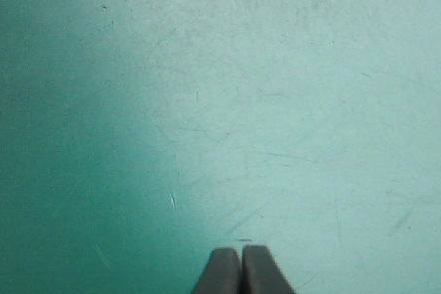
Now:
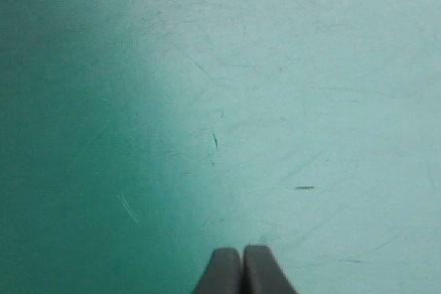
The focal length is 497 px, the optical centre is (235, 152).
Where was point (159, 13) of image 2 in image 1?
[123, 75]
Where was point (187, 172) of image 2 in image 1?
[150, 225]
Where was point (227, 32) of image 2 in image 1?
[182, 97]
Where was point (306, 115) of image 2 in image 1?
[247, 176]
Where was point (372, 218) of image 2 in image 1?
[293, 265]
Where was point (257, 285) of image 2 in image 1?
on the gripper
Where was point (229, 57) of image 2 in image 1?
[184, 121]
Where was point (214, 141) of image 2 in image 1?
[172, 198]
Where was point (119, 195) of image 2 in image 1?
[94, 245]
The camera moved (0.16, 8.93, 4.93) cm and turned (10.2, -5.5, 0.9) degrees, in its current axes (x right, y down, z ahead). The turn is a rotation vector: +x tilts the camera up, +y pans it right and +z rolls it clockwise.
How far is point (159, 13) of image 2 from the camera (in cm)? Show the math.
In image 1: (123, 75)
Lens distortion: small
Without the rotation = (123, 75) rotated by (-10.2, 5.5, -0.9) degrees = (173, 166)
Shift in y = 166 - 13 = 153 px
Pixels from centre = 166 - 152 = 14 px
Depth = (focal length · move down - pixels from centre · move ahead) / shift = (497 · 8.93 - 14 · 4.93) / 153 = (4438.21 - 69.02) / 153 = 4369.19 / 153 = 28.6 cm
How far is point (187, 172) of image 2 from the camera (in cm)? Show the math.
In image 1: (150, 225)
Lens distortion: small
Without the rotation = (150, 225) rotated by (-10.2, 5.5, -0.9) degrees = (198, 318)
Shift in y = 318 - 172 = 146 px
Pixels from centre = 318 - 152 = 166 px
Depth = (focal length · move down - pixels from centre · move ahead) / shift = (497 · 8.93 - 166 · 4.93) / 146 = (4438.21 - 818.38) / 146 = 3619.83 / 146 = 24.8 cm
